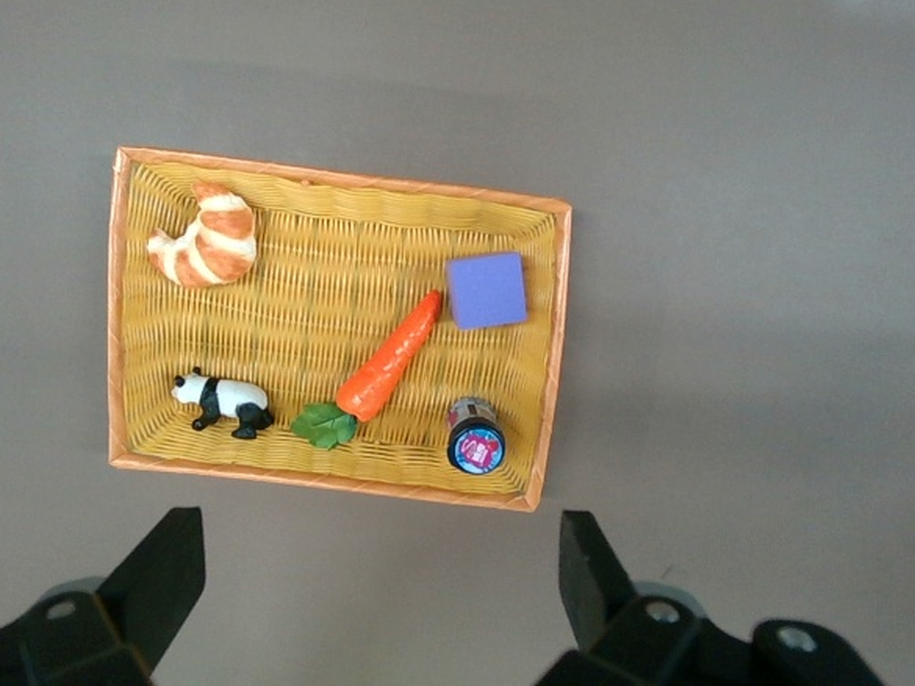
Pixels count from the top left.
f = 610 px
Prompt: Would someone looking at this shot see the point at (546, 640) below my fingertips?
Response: Yes.

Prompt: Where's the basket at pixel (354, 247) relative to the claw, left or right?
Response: left

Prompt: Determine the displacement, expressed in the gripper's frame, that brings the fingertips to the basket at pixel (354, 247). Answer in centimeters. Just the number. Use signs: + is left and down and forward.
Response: +5.3, -9.2, +42.7

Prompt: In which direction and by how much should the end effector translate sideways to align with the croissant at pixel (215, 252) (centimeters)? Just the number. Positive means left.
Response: +16.9

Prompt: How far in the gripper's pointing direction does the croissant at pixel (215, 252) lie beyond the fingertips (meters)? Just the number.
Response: 0.374

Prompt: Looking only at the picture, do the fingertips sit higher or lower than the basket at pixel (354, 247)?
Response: Lower.

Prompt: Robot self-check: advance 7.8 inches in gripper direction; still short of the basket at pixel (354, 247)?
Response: Yes.

